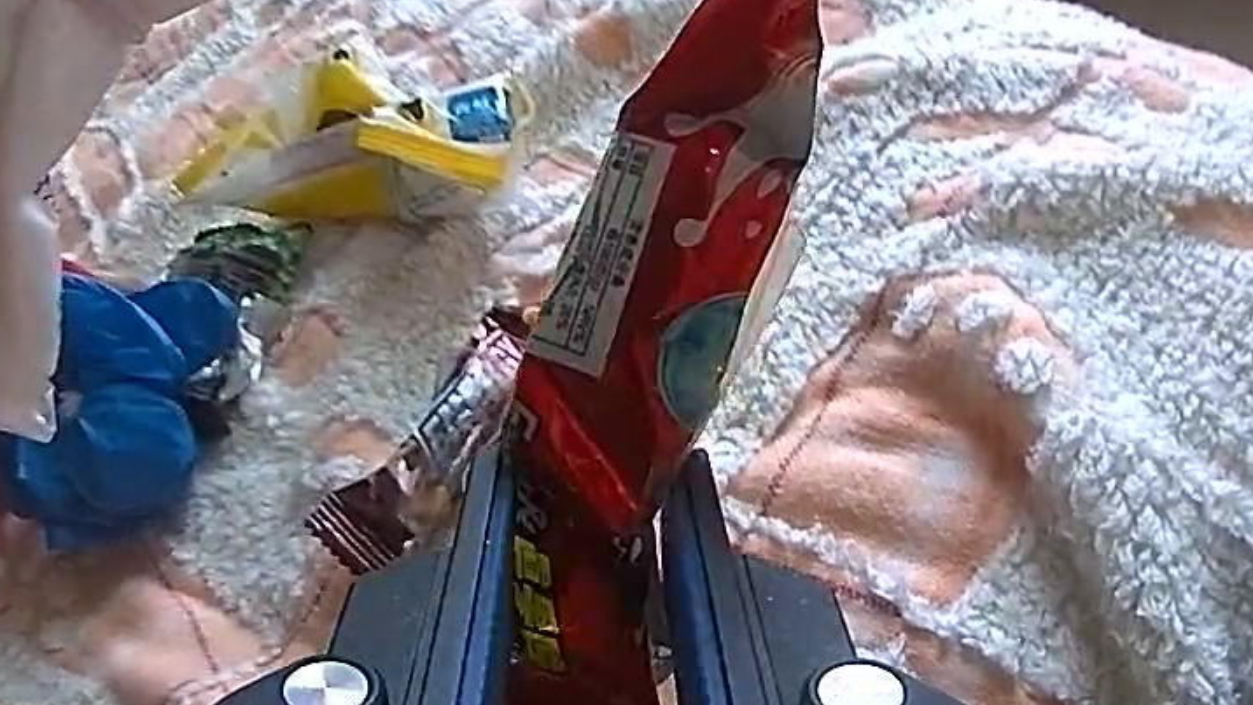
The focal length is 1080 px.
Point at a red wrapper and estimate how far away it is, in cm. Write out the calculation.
Position in the image: (620, 378)
Endpoints: (548, 296), (734, 344)
Size in the image = sqrt((734 - 548)**2 + (344 - 296)**2) = 192 px
Physical size ~ 2.2 cm
Depth = focal length * physical size / size in the image = 1080 * 2.2 / 192 = 12.4 cm
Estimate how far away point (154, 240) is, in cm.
34.0
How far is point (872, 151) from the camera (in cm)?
25.2
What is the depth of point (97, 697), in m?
0.214
